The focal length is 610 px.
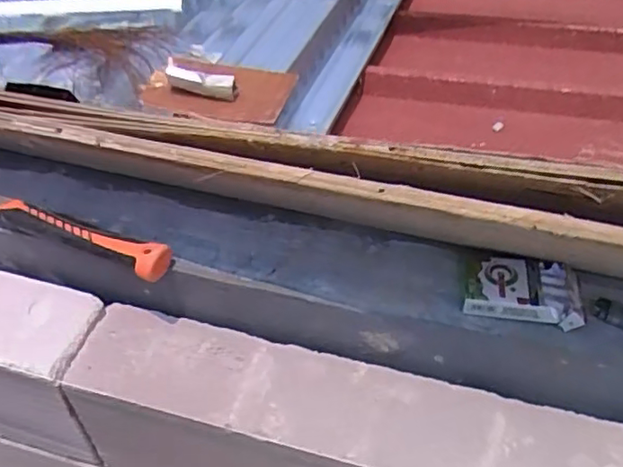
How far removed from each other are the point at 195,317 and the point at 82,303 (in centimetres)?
12.0

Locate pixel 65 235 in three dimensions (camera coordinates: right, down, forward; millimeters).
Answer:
(-231, 2, 570)

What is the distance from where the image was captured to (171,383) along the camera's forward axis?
552mm

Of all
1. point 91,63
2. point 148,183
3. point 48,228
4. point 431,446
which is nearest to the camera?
point 431,446

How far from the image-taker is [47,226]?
1.900ft

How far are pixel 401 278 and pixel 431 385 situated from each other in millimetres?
102

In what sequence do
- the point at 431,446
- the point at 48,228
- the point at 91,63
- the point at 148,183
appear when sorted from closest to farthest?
the point at 431,446 < the point at 48,228 < the point at 148,183 < the point at 91,63

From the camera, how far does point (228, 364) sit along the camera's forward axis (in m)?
0.573

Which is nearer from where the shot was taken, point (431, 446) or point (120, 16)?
point (431, 446)

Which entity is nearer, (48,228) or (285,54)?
(48,228)

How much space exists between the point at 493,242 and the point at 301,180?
0.226 metres

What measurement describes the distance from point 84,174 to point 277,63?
0.606 meters

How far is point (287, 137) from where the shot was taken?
0.469 metres

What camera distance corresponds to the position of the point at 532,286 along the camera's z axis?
542 millimetres

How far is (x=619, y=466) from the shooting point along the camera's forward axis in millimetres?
511

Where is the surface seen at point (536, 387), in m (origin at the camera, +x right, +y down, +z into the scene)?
(0.201, 0.138, 0.543)

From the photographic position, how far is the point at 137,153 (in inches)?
19.07

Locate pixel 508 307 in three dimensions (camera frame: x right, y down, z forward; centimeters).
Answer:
(17.2, 6.5, 53.0)

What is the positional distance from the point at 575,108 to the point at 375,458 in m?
0.787

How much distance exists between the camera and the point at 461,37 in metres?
1.225

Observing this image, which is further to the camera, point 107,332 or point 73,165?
point 73,165

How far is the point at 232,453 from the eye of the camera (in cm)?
55.5

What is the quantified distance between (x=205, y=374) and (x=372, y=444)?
0.538ft
